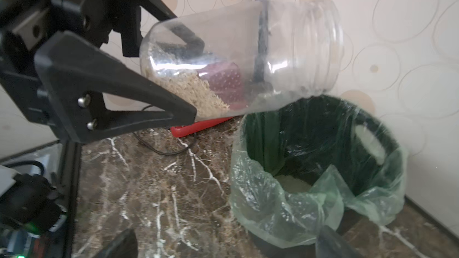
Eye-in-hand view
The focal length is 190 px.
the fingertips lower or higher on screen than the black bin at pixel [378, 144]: lower
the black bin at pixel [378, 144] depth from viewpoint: 25.4 cm
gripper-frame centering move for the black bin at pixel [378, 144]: 20.8 cm right / 4.1 cm down
